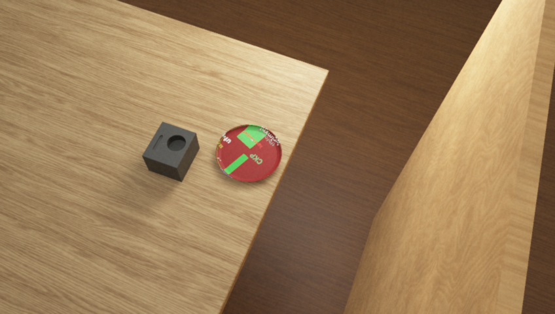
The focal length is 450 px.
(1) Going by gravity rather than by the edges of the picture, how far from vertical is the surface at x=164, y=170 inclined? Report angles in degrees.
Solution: 0°.
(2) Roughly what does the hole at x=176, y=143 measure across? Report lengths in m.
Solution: 0.04 m.
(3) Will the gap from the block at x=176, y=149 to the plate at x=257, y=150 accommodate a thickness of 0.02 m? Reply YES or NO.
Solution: YES.
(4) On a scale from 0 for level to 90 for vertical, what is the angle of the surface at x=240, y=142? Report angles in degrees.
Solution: 0°.
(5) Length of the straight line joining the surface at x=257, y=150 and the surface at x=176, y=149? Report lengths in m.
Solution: 0.18 m.
